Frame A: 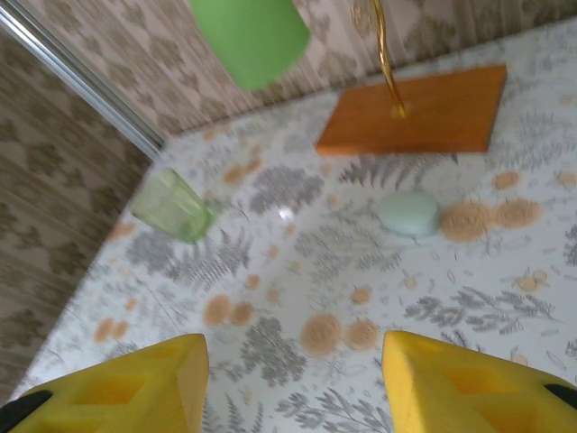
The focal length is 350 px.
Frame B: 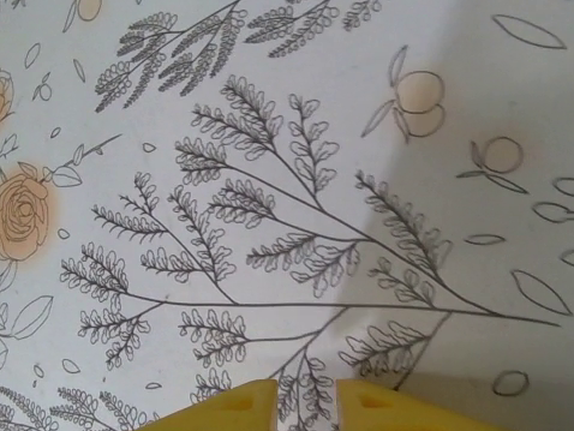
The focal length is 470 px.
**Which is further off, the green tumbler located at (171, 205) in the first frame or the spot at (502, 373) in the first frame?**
The green tumbler located at (171, 205) in the first frame

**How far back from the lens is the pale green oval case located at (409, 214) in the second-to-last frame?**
Roughly 13.1 in

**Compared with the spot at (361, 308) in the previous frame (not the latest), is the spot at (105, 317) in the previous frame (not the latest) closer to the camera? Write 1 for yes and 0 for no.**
0

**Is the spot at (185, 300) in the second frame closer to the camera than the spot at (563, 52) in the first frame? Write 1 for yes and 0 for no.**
1

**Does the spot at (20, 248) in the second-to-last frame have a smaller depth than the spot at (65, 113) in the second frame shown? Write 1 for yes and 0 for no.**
0

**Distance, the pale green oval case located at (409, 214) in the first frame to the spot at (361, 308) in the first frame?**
Roughly 3.9 in

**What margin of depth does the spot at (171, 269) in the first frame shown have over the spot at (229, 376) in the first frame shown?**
Roughly 6.2 in

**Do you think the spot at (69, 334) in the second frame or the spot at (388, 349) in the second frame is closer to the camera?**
The spot at (388, 349) in the second frame

